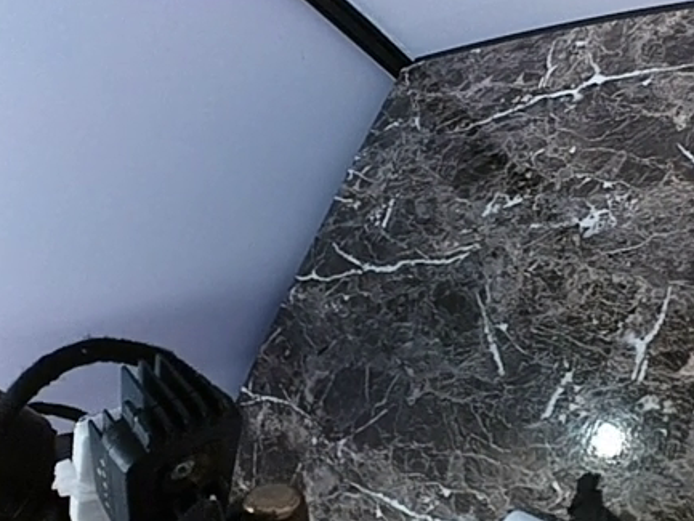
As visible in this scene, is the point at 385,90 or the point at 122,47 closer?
the point at 122,47

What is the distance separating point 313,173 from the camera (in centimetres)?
76.2

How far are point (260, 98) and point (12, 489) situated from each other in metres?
0.623

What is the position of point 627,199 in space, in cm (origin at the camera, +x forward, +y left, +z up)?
(38.8, -21.8, 4.7)

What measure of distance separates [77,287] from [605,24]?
0.666 meters

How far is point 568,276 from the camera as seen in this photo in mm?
401

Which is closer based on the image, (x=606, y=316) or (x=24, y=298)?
(x=606, y=316)

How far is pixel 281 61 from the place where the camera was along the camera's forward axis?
0.732 m

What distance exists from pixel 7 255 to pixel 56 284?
0.231ft

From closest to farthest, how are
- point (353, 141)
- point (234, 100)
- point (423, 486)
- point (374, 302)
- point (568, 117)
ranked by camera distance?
point (423, 486), point (568, 117), point (374, 302), point (234, 100), point (353, 141)

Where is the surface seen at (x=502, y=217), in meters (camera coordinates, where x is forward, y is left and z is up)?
(0.486, -0.141, 0.039)

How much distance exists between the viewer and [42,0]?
544 mm

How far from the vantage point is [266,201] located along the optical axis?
0.729m

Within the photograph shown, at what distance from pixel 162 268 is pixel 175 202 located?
83 millimetres

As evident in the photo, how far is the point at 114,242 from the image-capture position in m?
0.631

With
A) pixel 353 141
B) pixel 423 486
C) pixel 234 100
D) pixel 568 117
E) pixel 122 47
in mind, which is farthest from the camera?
pixel 353 141

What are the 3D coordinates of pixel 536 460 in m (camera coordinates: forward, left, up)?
(0.349, -0.129, -0.140)

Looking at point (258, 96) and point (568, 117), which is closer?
point (568, 117)

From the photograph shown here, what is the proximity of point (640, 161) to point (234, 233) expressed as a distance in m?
0.498

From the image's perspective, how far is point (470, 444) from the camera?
15.63 inches

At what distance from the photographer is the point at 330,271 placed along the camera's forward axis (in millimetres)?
656

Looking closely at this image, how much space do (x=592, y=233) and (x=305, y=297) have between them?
14.67 inches

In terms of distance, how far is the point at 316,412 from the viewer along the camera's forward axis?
554 mm
